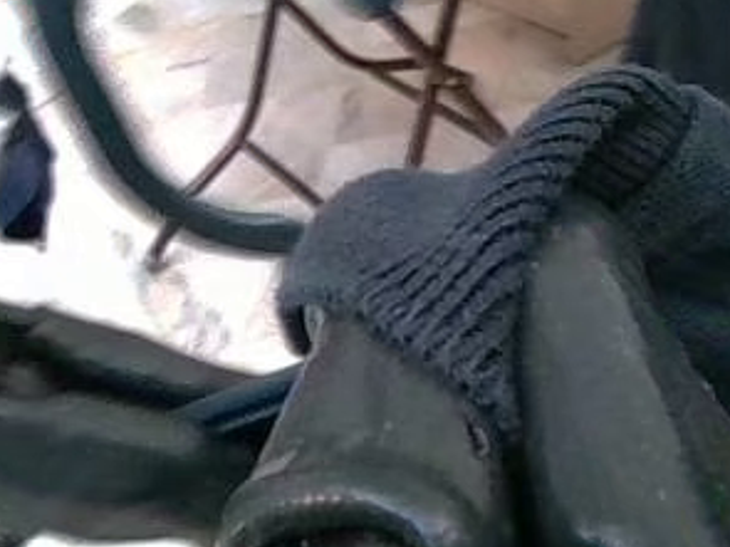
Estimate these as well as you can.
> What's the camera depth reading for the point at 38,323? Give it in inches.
7.3 inches
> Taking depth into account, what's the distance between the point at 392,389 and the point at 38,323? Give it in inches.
5.3 inches
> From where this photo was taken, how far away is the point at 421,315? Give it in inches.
2.7 inches
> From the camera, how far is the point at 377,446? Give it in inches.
2.4 inches
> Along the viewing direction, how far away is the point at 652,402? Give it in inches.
2.5 inches
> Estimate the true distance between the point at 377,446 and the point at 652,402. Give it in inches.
0.7 inches
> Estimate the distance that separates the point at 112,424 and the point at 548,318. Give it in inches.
4.7 inches
